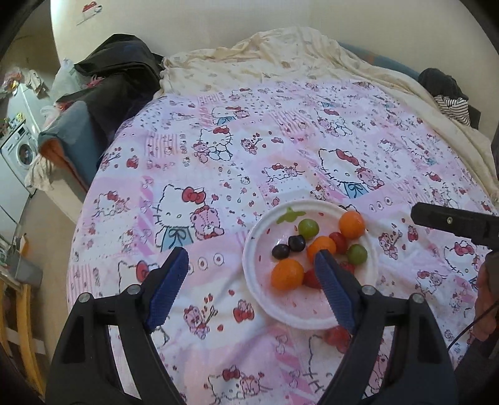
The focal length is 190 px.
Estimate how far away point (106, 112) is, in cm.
41.7
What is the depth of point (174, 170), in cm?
35.7
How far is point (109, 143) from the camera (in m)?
0.384
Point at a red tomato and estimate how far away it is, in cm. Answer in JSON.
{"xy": [342, 245], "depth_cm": 25.3}
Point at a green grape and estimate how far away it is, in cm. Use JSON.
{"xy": [307, 226], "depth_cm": 27.1}
